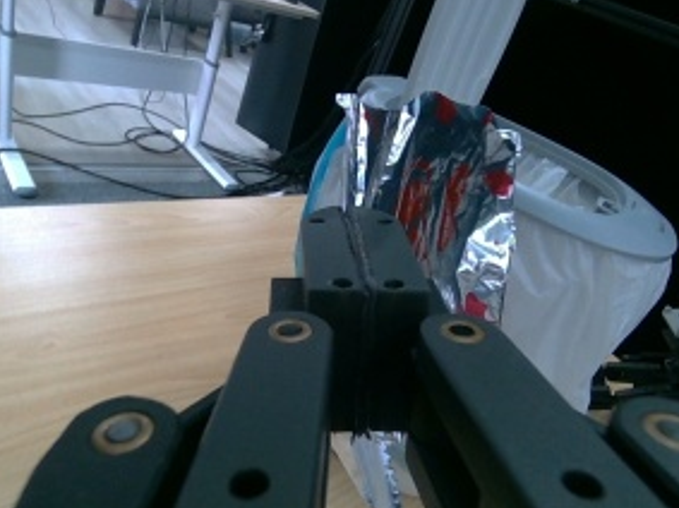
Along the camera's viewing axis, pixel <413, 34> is 1763 mm out.
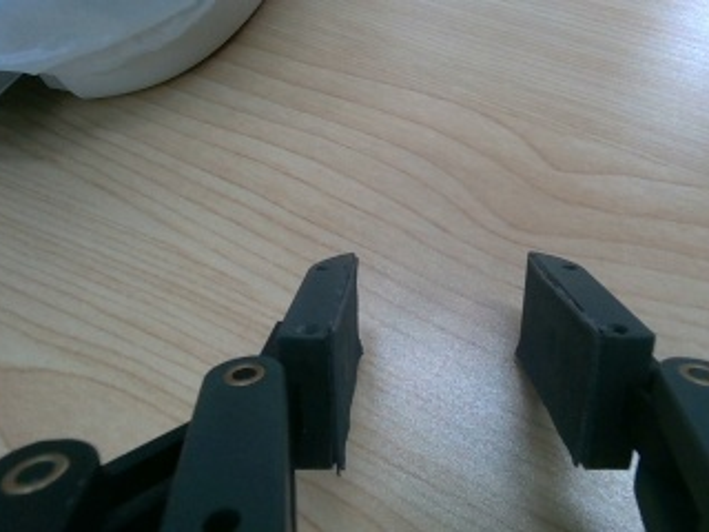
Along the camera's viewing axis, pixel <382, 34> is 179 mm out.
